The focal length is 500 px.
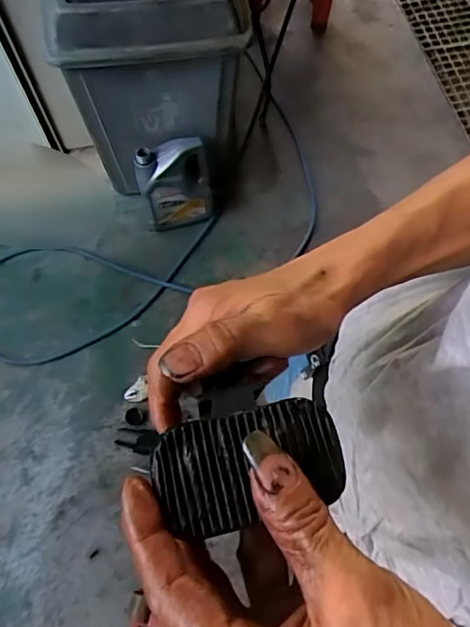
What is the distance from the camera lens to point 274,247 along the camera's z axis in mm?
1519

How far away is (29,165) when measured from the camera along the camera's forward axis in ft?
4.72

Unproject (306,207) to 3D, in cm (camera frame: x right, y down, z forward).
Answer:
(22.8, -33.8, 161.2)

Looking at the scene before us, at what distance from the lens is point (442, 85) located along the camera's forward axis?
1.78 metres

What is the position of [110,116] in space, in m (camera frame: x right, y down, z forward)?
(-0.292, -0.463, 1.188)

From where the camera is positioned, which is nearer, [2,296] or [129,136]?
[129,136]

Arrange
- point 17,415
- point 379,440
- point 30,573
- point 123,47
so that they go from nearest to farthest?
1. point 379,440
2. point 123,47
3. point 30,573
4. point 17,415

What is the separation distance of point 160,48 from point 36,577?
1.18 m

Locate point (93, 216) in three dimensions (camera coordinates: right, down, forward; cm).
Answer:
(-43.8, -30.1, 156.6)

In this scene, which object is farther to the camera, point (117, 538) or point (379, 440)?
point (117, 538)

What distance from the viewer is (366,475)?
0.39m

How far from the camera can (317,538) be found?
18.7cm

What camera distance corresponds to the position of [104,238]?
148.4cm

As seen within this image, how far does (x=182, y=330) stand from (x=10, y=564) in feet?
3.79

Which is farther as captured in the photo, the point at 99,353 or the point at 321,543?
the point at 99,353

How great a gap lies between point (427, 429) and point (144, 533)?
215mm

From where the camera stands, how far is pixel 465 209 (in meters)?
0.32

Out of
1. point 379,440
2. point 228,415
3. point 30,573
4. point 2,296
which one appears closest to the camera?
point 228,415

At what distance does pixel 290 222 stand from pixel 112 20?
81.3 centimetres

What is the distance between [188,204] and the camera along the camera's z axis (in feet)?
4.61

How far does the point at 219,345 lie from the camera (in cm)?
24.0

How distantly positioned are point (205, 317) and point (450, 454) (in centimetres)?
17.7

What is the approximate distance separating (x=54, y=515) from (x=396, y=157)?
4.766 ft
